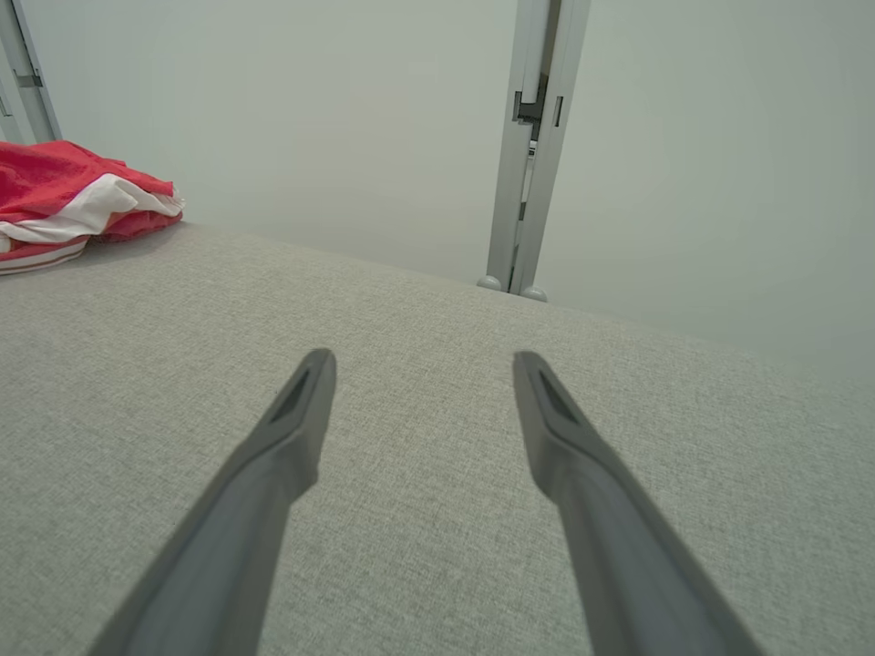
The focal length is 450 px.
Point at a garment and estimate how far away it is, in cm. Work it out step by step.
Position in the image: (25, 205)
Endpoints: (40, 143), (41, 267)
Size in pixels = sqrt((41 - 40)^2 + (267 - 143)^2) = 124 px
Physical size ≈ 10.7 cm
Distance from the camera = focal length * physical size / size in pixels = 450 * 10.7 / 124 = 38.8 cm
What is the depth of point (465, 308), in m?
0.37
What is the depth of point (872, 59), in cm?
42.0
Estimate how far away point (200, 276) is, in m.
0.39
